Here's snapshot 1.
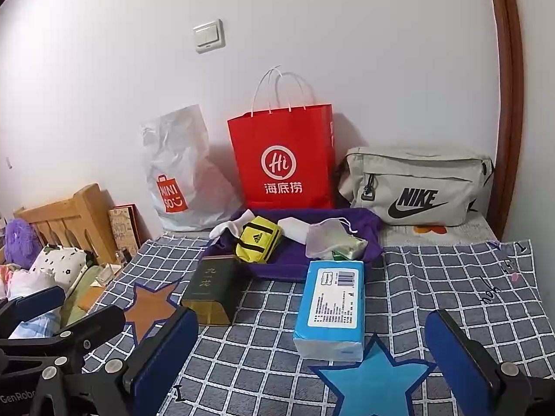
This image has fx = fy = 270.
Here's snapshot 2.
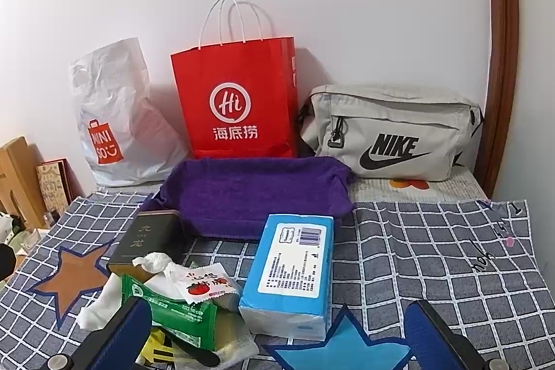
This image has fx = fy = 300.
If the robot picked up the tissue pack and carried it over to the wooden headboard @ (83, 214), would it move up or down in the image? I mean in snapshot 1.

up

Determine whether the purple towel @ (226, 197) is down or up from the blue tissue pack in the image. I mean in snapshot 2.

up

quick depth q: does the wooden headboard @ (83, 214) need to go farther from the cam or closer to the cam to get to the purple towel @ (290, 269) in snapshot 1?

closer

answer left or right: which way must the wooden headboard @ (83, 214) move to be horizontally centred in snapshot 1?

right

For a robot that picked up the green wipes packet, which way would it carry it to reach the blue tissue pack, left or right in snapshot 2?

right

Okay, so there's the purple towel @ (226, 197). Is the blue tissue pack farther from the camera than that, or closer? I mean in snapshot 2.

closer

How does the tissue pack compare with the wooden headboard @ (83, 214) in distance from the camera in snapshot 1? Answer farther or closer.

closer

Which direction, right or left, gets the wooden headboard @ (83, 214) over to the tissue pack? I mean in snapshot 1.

right

